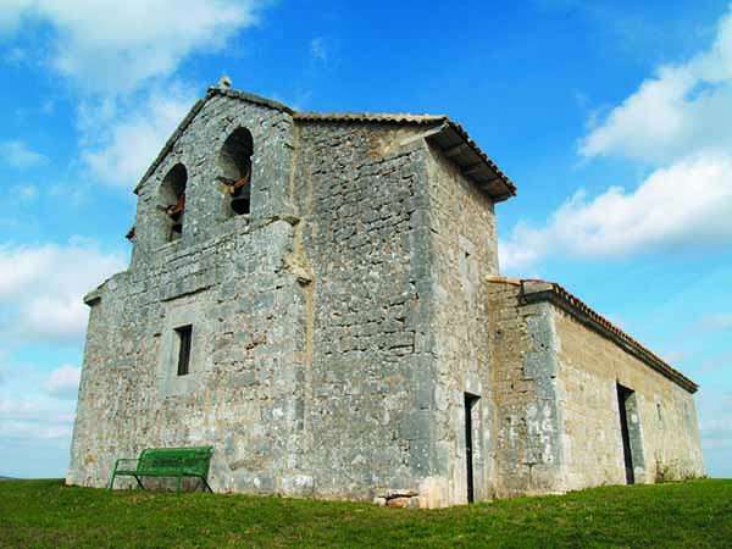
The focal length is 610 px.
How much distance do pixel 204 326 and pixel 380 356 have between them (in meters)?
4.17

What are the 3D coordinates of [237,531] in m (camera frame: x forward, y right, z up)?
(7.17, -1.50, -3.00)

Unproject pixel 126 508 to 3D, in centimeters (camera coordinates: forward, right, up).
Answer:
(884, -345, -336)

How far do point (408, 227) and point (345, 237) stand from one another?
49.1 inches

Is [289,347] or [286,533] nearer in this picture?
[286,533]

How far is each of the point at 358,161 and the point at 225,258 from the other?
10.9 feet

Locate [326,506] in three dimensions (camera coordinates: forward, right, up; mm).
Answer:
(8352, -539, -3162)

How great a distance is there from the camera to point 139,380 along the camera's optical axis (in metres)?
13.2

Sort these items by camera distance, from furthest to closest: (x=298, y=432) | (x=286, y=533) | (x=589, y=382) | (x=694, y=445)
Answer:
(x=694, y=445) > (x=589, y=382) > (x=298, y=432) > (x=286, y=533)

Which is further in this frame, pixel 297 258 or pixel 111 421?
pixel 111 421

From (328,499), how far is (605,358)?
23.3 feet

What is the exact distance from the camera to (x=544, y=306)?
1087cm

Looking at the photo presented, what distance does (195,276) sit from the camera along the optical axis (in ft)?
41.1

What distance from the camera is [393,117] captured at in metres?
10.5

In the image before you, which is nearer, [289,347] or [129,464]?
[289,347]

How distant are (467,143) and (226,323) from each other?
5479mm

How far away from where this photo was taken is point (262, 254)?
440 inches

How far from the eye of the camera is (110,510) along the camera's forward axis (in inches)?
344

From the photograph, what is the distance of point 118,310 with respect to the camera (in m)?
14.6

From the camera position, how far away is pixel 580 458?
10.7 meters

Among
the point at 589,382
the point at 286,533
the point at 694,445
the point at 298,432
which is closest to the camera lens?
the point at 286,533

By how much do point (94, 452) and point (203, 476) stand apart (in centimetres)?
453

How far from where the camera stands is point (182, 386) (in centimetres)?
1198
